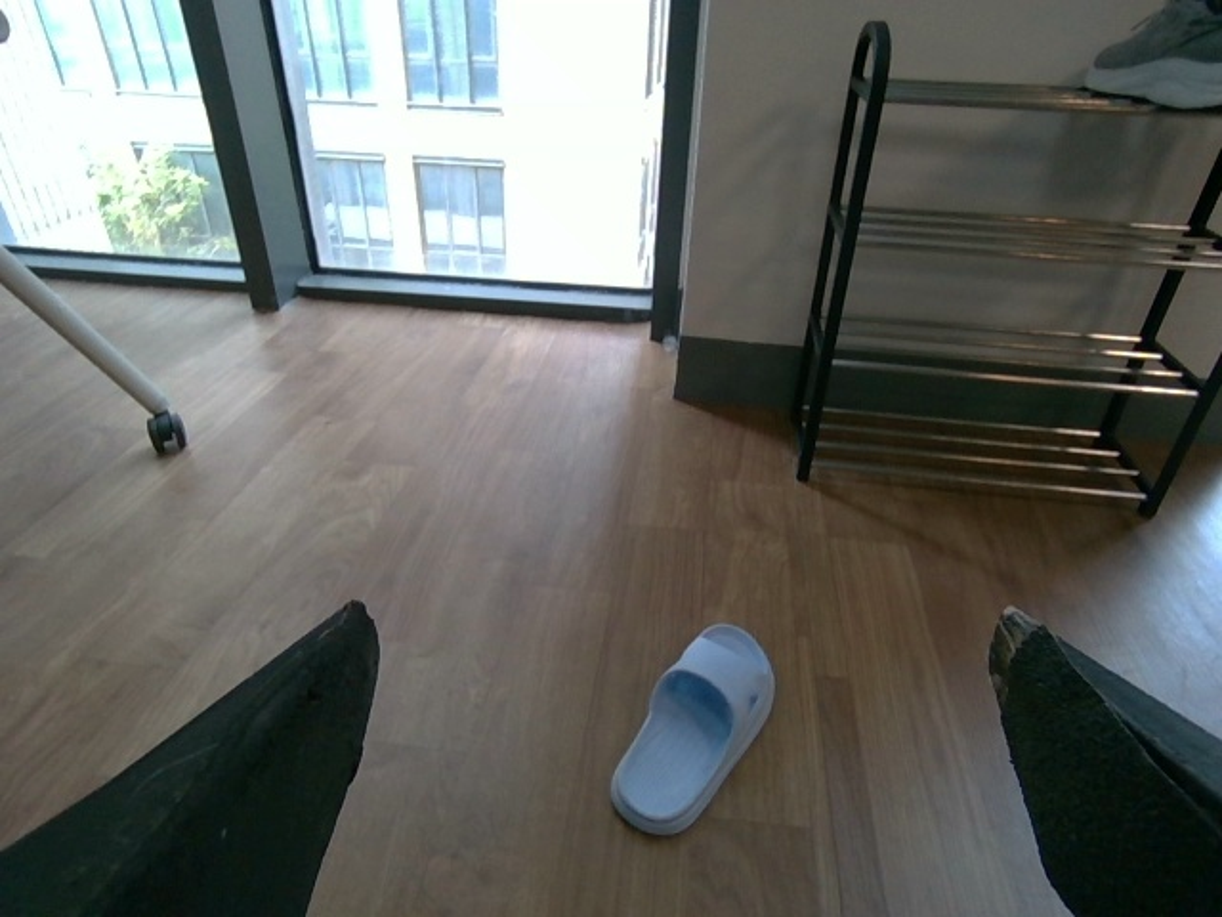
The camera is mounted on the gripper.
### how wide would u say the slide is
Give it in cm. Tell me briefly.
The slide measures 9.0 cm across.

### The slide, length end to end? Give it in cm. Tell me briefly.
In real life, the slide is about 19.7 cm long.

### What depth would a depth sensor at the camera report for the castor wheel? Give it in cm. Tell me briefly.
The camera sees the castor wheel at a depth of 109.2 cm.

